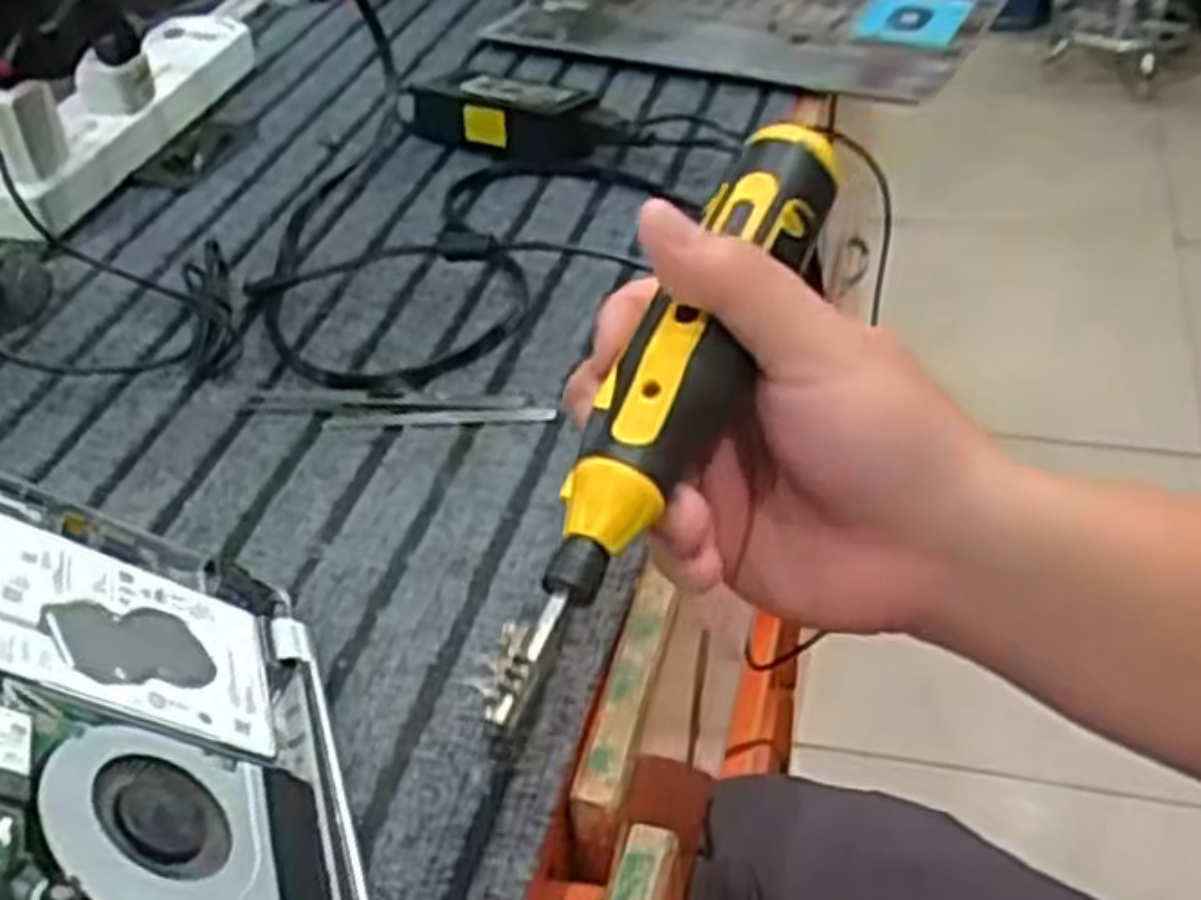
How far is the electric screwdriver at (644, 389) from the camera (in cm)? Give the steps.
Edge pixels: (822, 131), (488, 727)
Real size across the line of sight ≈ 19.0 cm
Size in pixels = √((822 − 488)² + (727 − 131)²) = 683 px
Focal length ≈ 1260 px
Distance from the camera = focal length × real size / size in pixels = 1260 × 19.0 / 683 = 35.1 cm
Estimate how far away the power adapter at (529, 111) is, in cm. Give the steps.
Edge pixels: (401, 98), (631, 137)
Real size across the line of sight ≈ 13.5 cm
Size in pixels = √((631 − 401)² + (137 − 98)²) = 233 px
Distance from the camera = focal length × real size / size in pixels = 1260 × 13.5 / 233 = 73.0 cm
